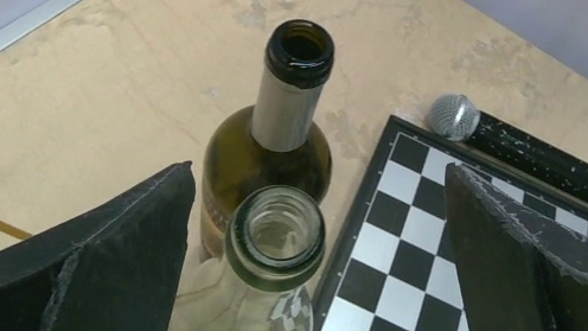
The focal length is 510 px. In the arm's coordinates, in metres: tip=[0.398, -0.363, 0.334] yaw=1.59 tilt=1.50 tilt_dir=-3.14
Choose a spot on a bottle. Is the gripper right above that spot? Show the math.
Bottle: pixel (266, 150)
Where the gripper would land: (307, 203)
Offset right in the image ≈ -0.012 m
Offset up in the image ≈ 0.063 m
Image right, in the arm's axes = (cos(yaw), sin(yaw)) = (cos(1.59), sin(1.59)) = (-0.019, 1.000)
Image up, in the arm's axes = (-sin(yaw), cos(yaw)) = (-1.000, -0.019)
Move = offset right × image right + offset up × image up = -0.012 × (-0.019, 1.000) + 0.063 × (-1.000, -0.019) = (-0.063, -0.013) m
Target = tip + move = (0.398, -0.363) + (-0.063, -0.013) = (0.335, -0.376) m
Length of the move = √((-0.063)² + (-0.013)²) = 0.064 m
Lined up (within 0.02 m)? 0.064 ≥ 0.02, so no
